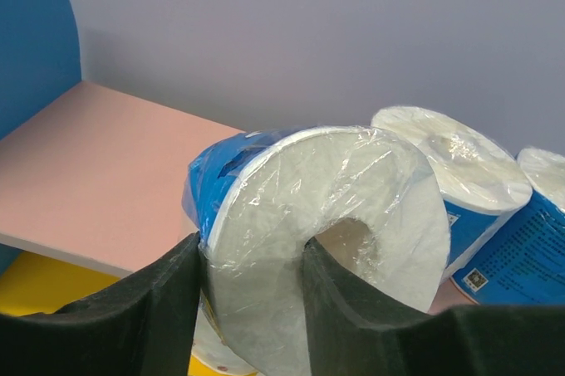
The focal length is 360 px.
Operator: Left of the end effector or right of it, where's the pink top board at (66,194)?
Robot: left
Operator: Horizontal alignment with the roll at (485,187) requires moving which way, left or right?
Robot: right
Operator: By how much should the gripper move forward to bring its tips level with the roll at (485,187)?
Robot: approx. 6.2 centimetres
